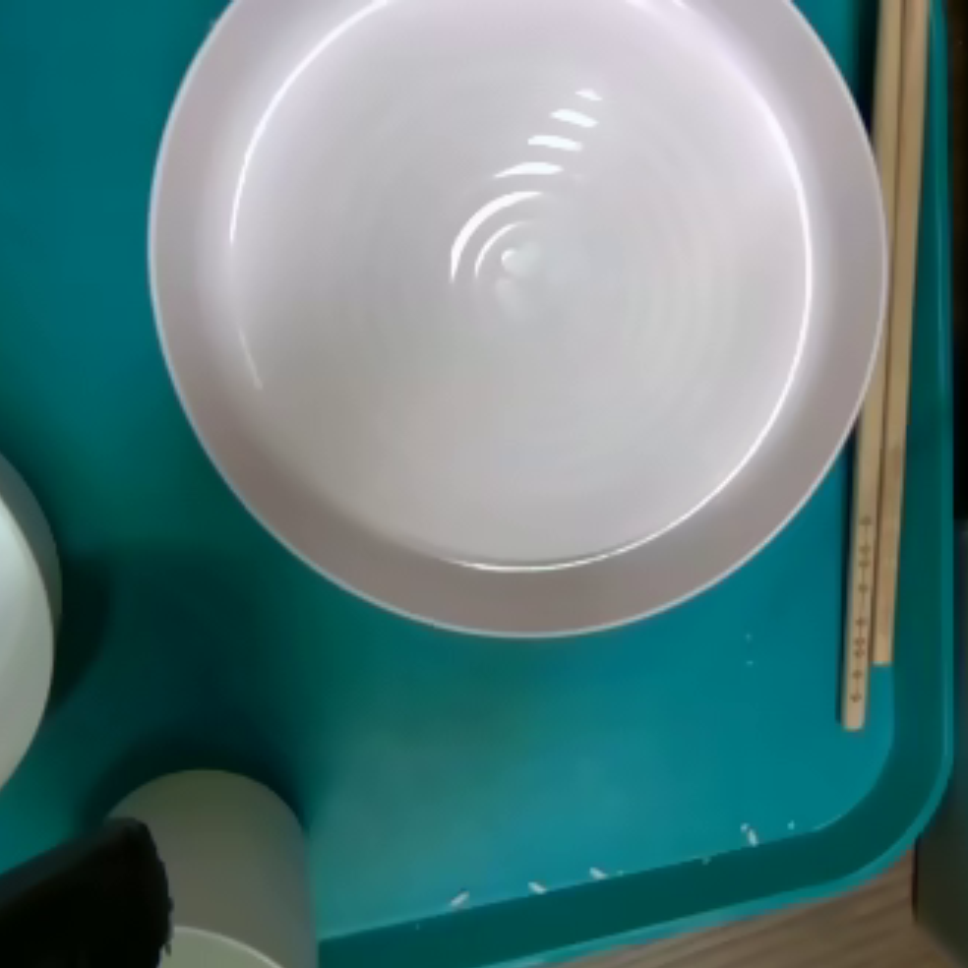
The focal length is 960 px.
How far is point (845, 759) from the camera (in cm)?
32.1
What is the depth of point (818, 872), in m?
0.32
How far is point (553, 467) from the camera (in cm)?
27.1
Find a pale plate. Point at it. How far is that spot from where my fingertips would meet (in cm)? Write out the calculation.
Where the fingertips would meet: pixel (615, 874), depth: about 9.5 cm
Pale plate: pixel (520, 219), depth: about 25.3 cm
Ahead = object depth - fingertip depth = 25.3 - 9.5 = 15.8 cm
Right of the fingertips: about -2.7 cm
Down from the fingertips: about -11.7 cm
Total distance = sqrt(ahead^2 + right^2 + down^2) = sqrt(15.8^2 + (-2.7)^2 + (-11.7)^2) = 19.8 cm
